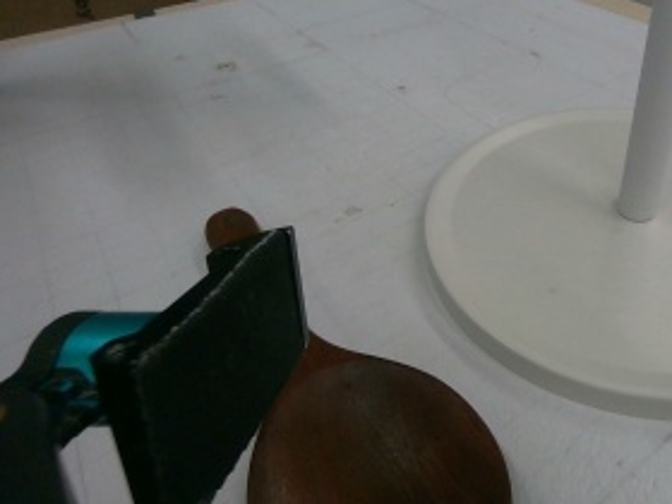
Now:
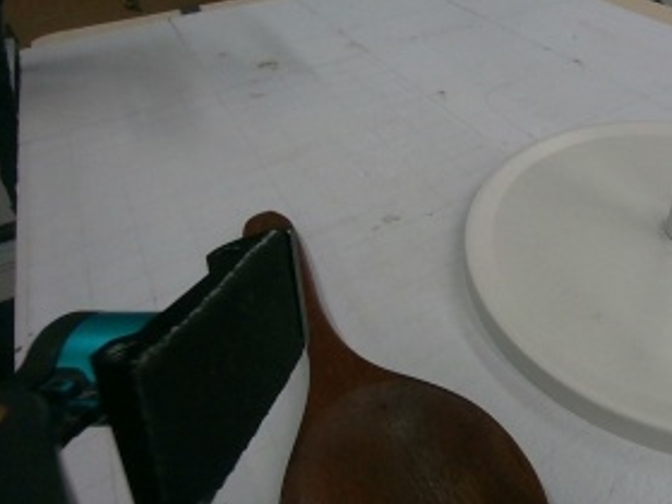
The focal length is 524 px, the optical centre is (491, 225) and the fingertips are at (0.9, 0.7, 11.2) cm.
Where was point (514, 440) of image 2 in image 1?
[475, 410]
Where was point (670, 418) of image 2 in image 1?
[621, 380]
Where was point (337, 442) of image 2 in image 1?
[303, 421]
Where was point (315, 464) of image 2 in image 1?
[282, 442]
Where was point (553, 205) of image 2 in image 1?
[510, 190]
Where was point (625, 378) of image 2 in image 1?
[578, 346]
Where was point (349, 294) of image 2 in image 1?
[313, 283]
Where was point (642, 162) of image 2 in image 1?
[596, 146]
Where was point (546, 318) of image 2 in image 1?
[503, 295]
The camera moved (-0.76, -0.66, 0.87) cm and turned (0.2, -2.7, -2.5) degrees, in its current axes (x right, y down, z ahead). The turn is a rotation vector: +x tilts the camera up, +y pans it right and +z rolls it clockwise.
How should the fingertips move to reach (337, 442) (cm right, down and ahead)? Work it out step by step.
Match in image 1: (303, 421)
Lens distortion: small
Without the rotation = (303, 421) rotated by (-0.2, 2.7, 2.5) degrees = (322, 412)
Disparity in y = 412 - 442 = -30 px
Pixels from centre = 412 - 225 = 187 px
Depth = (focal length * move down - pixels from centre * move ahead) / disparity = (524 * (-0.66) - 187 * 0.87) / (-30) = (-345.84 - 162.69) / (-30) = -508.53 / (-30) = 17.0 cm
Right of the camera = (x - centre x) * depth / focal length = (337 - 491) * 17.0 / 524 = -5.0 cm
Down from the camera = (y - centre y) * depth / focal length = (442 - 225) * 17.0 / 524 = 7.0 cm
From the fingertips = (right, down, depth) - fingertips = (-5.0, 7.0, 17.0) - (0.9, 0.7, 11.2) = (-5.9, 6.3, 5.8) cm
Between the fingers? no
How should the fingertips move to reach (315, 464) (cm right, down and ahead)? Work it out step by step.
Match in image 1: (282, 442)
Lens distortion: small
Without the rotation = (282, 442) rotated by (-0.2, 2.7, 2.5) degrees = (301, 432)
Disparity in y = 432 - 464 = -32 px
Pixels from centre = 432 - 225 = 207 px
Depth = (focal length * move down - pixels from centre * move ahead) / disparity = (524 * (-0.66) - 207 * 0.87) / (-32) = (-345.84 - 180.09) / (-32) = -525.93 / (-32) = 16.4 cm
Right of the camera: about -5.6 cm
Down from the camera: about 7.6 cm
From the fingertips = (right, down, depth) - fingertips = (-5.6, 7.6, 16.4) - (0.9, 0.7, 11.2) = (-6.5, 6.9, 5.2) cm
Between the fingers? no
